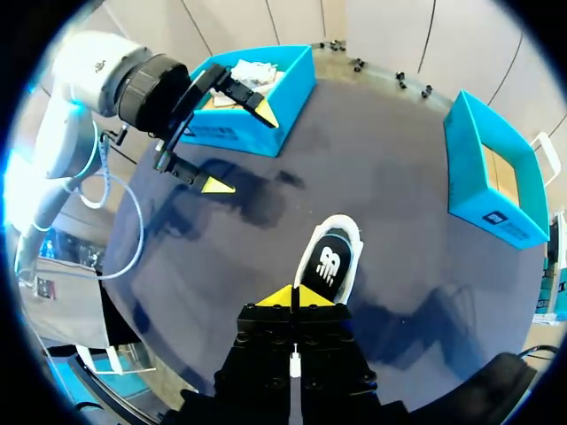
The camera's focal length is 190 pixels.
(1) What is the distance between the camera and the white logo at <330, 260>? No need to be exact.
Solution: 0.25 meters.
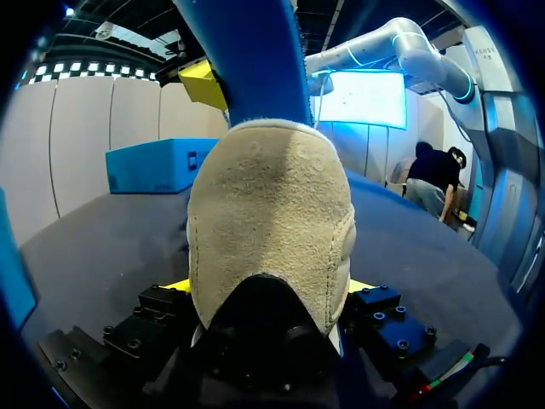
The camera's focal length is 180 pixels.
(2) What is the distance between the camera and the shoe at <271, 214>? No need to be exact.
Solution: 0.07 meters.
